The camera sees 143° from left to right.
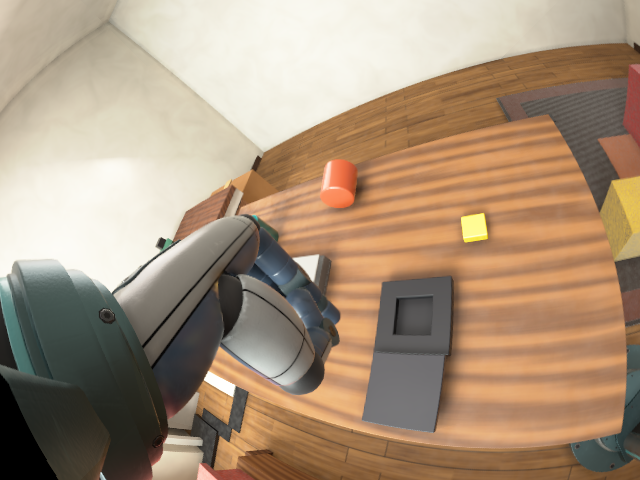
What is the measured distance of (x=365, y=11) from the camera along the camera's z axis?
1578 mm

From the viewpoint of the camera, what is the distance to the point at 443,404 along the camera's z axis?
33.0cm

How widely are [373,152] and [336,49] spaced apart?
1138 mm

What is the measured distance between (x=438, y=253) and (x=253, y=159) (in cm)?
324.4

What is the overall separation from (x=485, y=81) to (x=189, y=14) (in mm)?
2908

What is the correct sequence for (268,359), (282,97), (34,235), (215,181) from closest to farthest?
(268,359) → (34,235) → (282,97) → (215,181)

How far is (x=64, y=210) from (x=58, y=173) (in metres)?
0.350

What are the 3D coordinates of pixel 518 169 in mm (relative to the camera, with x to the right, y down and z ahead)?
(432, -154, 428)

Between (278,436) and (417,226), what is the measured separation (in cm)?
151.7

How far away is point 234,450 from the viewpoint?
135.8cm

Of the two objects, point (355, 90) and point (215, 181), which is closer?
point (355, 90)

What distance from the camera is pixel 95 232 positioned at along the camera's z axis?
1648 mm

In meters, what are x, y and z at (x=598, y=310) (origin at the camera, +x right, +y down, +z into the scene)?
(0.449, 0.114, 0.225)

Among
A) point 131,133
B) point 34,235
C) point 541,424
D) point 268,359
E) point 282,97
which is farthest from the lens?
point 282,97

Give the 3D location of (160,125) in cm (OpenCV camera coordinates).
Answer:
(-174.2, -125.0, 223.4)

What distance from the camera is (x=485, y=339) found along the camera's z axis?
34.3 cm

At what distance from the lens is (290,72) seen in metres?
2.292

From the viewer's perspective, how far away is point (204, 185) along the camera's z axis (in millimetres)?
2657

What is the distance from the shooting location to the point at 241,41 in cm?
198.3

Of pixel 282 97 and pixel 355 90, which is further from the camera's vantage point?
pixel 282 97

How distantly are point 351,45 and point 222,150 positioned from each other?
1935 mm

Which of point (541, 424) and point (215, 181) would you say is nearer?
point (541, 424)

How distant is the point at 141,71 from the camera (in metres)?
1.991
